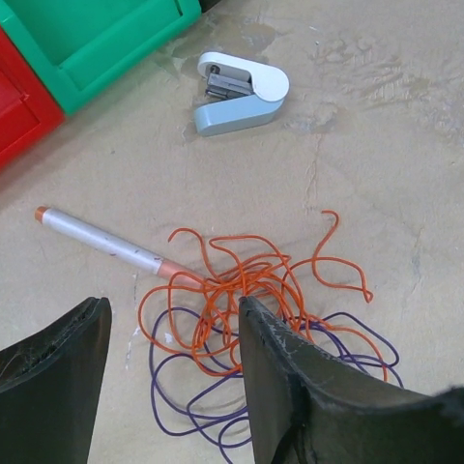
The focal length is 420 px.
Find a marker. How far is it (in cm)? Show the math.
Pixel: (50, 217)
Edge pixels: (35, 211), (199, 284)
Size in the image = sqrt((199 - 35)**2 + (284 - 211)**2) = 180 px
Real size ~ 12.2 cm
Distance = focal length * real size / size in the image = 420 * 12.2 / 180 = 28.5 cm
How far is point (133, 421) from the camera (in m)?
0.274
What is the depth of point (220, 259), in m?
0.294
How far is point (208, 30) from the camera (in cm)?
32.1
